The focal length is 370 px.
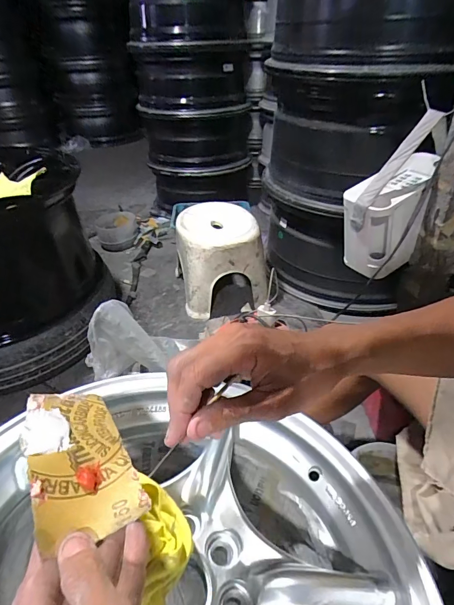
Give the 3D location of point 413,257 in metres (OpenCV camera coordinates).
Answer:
(0.358, -0.086, 0.709)

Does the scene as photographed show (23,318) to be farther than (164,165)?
No

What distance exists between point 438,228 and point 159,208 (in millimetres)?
1058

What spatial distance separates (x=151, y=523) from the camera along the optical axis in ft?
1.00

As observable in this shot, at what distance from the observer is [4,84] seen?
5.785 ft

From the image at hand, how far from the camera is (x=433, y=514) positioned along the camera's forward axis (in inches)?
21.36

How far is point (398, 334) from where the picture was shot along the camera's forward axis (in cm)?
31.8

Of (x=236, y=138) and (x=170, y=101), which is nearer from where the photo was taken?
(x=170, y=101)

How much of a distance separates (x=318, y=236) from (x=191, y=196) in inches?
23.65

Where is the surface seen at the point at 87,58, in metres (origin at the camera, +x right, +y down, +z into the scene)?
(-0.602, -1.051, 1.591)

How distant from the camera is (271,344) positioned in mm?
269

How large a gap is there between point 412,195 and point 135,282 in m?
0.79

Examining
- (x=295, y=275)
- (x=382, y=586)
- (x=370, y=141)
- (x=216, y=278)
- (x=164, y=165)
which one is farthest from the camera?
(x=164, y=165)

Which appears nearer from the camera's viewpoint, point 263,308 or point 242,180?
point 263,308

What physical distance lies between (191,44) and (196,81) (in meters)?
0.14

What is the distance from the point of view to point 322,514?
0.38 metres

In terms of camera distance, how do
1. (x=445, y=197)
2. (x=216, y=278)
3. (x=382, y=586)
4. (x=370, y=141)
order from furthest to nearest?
1. (x=216, y=278)
2. (x=370, y=141)
3. (x=445, y=197)
4. (x=382, y=586)

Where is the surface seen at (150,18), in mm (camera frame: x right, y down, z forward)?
(-224, -837, 1088)

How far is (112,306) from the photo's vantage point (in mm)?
731

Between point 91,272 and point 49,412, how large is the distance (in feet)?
2.54

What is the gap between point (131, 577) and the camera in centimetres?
20.7

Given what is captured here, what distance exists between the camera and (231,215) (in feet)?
3.39

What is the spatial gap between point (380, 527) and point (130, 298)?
88.5 cm
